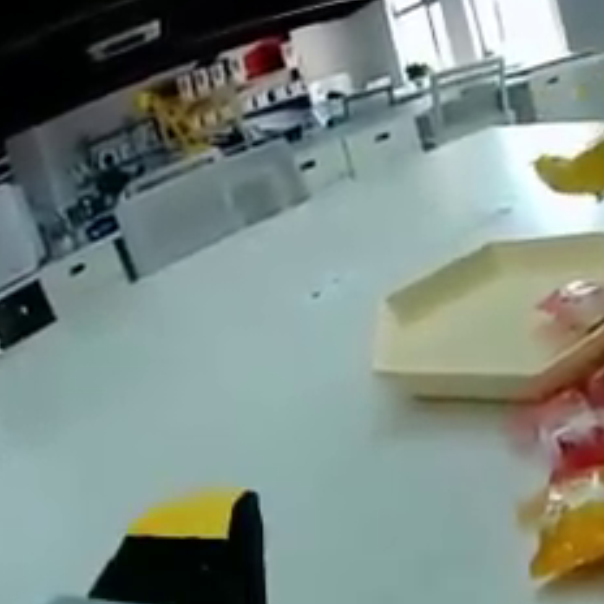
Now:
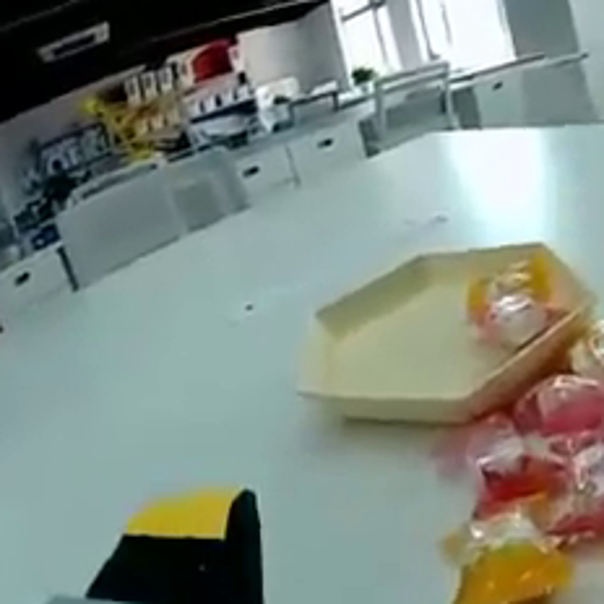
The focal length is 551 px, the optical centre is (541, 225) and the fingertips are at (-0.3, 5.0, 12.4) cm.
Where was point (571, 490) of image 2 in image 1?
out of view
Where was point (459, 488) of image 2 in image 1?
[533, 458]
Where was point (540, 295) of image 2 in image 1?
out of view
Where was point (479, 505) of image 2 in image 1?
[555, 473]
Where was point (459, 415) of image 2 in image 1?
[533, 391]
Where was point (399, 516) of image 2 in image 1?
[473, 485]
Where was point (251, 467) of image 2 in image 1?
[320, 444]
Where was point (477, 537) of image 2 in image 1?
[557, 500]
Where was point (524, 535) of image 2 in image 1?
[602, 497]
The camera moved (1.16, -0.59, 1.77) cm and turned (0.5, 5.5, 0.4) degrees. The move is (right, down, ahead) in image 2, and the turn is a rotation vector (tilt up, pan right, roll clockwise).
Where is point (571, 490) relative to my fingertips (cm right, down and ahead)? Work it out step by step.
Match in image 1: out of view, so can't triangulate
Estimated depth ≈ 21.3 cm
Right of the camera ≈ 1.3 cm
Down from the camera ≈ 11.2 cm
From the fingertips = (right, down, depth) − fingertips = (1.3, 11.2, 21.3) − (-0.3, 5.0, 12.4) = (1.6, 6.2, 8.9) cm
Would closing now pinch that exact spot? no
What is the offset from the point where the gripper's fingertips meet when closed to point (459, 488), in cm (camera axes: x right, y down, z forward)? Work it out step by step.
Match in image 1: (533, 458)
Lens distortion: too large to triangulate
Estimated depth ≈ 24.5 cm
Right of the camera ≈ -4.0 cm
Down from the camera ≈ 12.8 cm
From the fingertips = (right, down, depth) − fingertips = (-4.0, 12.8, 24.5) − (-0.3, 5.0, 12.4) = (-3.7, 7.8, 12.1) cm
Would closing now pinch that exact spot? no
